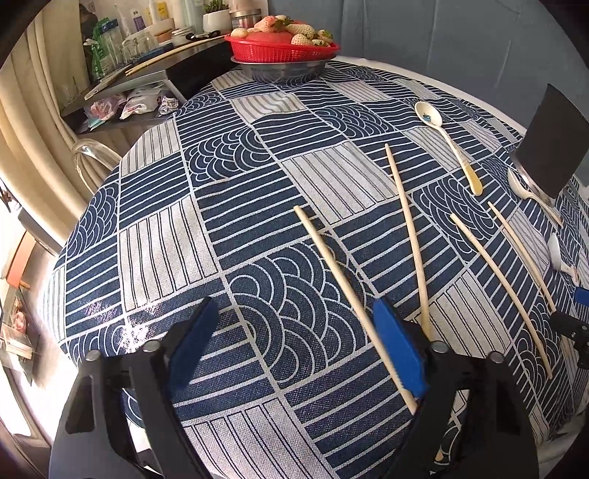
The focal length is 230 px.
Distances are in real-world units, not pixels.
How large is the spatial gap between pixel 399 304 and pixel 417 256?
0.108ft

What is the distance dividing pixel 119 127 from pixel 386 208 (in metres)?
0.62

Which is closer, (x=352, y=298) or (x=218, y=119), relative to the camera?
(x=352, y=298)

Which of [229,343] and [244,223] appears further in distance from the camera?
[244,223]

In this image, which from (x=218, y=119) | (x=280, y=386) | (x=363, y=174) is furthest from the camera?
(x=218, y=119)

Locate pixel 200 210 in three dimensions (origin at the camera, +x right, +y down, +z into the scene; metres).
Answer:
(-0.068, -0.021, 0.154)

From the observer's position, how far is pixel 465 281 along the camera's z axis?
12.3 centimetres

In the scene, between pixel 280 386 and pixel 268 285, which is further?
pixel 268 285

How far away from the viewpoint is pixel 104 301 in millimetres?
115

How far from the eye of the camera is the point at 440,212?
15.3 centimetres

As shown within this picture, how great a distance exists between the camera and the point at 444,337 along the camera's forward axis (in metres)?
0.10

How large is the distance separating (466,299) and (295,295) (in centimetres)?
11.4

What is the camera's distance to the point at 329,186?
16.5 cm

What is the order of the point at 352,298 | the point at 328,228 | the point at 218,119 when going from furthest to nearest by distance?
the point at 218,119, the point at 328,228, the point at 352,298

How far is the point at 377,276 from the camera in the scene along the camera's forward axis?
128 mm

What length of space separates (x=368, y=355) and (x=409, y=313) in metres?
0.04

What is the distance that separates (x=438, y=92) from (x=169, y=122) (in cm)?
47.3

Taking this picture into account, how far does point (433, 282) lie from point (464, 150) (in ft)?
0.66

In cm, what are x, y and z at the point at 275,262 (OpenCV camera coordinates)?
(-1.1, 1.3, 13.3)

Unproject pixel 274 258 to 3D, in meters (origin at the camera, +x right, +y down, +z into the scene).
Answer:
(-0.012, 0.011, 0.134)

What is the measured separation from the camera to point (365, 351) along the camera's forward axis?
0.344 ft

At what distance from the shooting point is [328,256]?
0.13m

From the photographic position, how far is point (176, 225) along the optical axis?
5.78 inches
